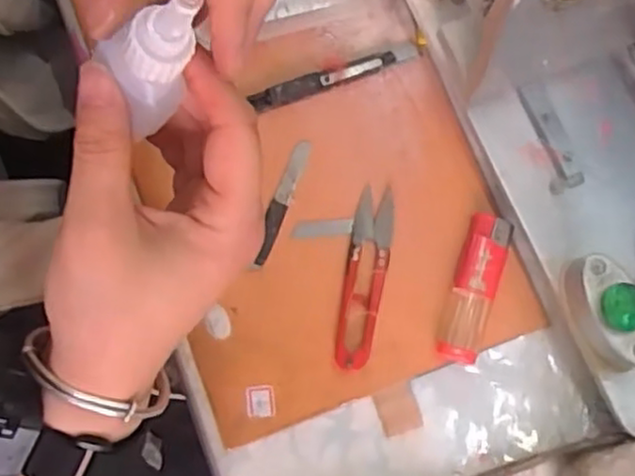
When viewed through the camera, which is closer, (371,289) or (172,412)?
(371,289)

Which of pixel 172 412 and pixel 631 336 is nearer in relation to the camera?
pixel 631 336

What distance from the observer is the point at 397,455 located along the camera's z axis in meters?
0.369

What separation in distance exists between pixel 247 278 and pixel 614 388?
0.200 m

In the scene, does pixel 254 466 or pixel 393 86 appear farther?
pixel 393 86

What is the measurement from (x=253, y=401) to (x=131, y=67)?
0.659 feet

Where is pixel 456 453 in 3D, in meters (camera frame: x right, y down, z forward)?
(0.073, 0.113, 0.368)

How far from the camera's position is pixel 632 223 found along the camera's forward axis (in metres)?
0.386

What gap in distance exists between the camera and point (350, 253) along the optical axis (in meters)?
0.389

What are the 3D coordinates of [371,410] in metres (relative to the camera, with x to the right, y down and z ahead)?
(0.028, 0.092, 0.374)

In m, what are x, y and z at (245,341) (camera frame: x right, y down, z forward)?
(-0.039, 0.056, 0.380)

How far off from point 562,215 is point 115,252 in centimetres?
24.7

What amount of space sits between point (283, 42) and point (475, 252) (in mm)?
167

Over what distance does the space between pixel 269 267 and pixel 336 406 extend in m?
0.083

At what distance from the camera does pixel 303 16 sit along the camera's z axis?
1.385 ft

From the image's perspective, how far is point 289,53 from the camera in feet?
1.369

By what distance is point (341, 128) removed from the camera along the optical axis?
16.13 inches

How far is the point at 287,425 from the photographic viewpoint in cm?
37.1

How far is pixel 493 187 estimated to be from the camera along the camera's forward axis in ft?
1.292

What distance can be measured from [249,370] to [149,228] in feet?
0.464

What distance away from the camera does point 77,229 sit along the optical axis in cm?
24.7

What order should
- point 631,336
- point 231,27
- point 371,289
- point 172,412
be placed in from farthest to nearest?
point 172,412 > point 371,289 > point 631,336 > point 231,27

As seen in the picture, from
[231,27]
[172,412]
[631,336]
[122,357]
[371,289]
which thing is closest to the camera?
[231,27]
